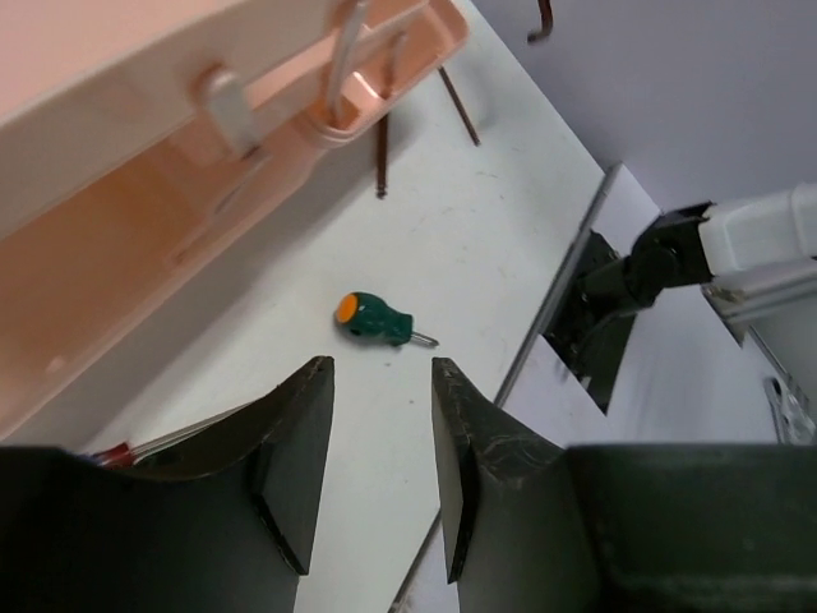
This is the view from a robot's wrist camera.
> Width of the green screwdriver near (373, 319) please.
2.9 cm wide.
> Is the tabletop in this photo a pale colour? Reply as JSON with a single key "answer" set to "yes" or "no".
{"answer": "yes"}
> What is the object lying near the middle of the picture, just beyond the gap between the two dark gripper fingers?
A short green screwdriver with an orange end
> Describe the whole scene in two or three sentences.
A dark two-fingered gripper reaches over a pale tabletop where a short green screwdriver with an orange end is lying. A peach-coloured plastic container fills the upper left, with thin dark rods sticking out near it, and part of a red-handled tool shows at the lower left. On the right, beyond the edge of the table, there is black and white equipment.
